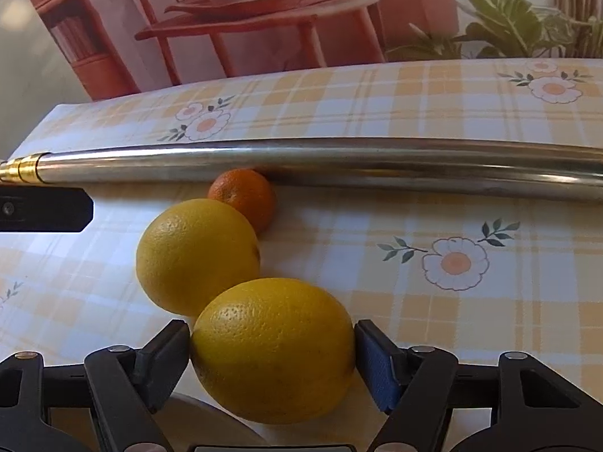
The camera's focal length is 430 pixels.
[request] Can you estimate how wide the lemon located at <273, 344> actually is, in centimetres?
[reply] Approximately 4.9 centimetres
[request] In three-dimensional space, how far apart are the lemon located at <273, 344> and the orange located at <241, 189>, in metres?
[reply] Approximately 0.120 metres
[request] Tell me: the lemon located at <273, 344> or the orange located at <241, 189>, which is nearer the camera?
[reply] The lemon
